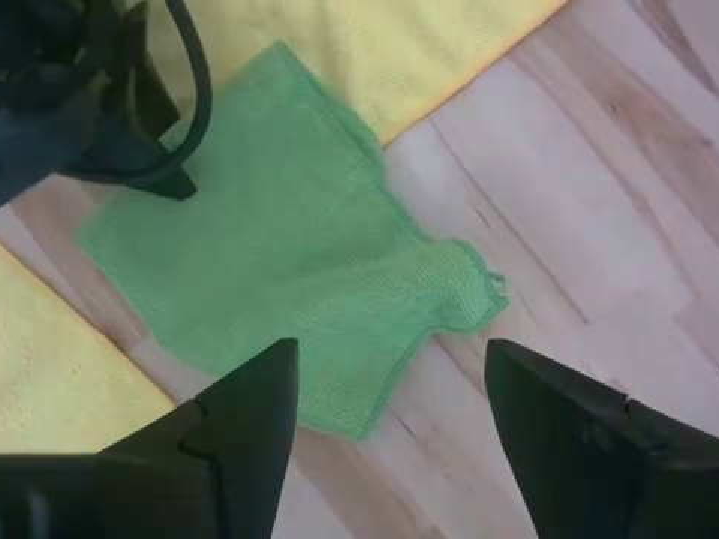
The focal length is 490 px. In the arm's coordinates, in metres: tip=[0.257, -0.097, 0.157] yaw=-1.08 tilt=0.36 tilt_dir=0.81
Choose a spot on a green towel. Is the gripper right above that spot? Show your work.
Green towel: at (300, 247)
Where the gripper would land: (399, 303)
Offset right in the picture ≈ -0.055 m
Offset up in the picture ≈ 0.031 m
Picture right, in the arm's axes = (cos(yaw), sin(yaw)) = (cos(-1.08), sin(-1.08)) = (0.471, -0.882)
Picture up, in the arm's axes = (-sin(yaw), cos(yaw)) = (0.882, 0.471)
Move = offset right × picture right + offset up × picture up = -0.055 × (0.471, -0.882) + 0.031 × (0.882, 0.471) = (0.001, 0.063) m
Target = tip + move = (0.257, -0.097) + (0.001, 0.063) = (0.258, -0.034) m
Distance to move = √(0.001² + 0.063²) = 0.063 m
Lined up (within 0.02 m)? 0.063 ≥ 0.02, so no
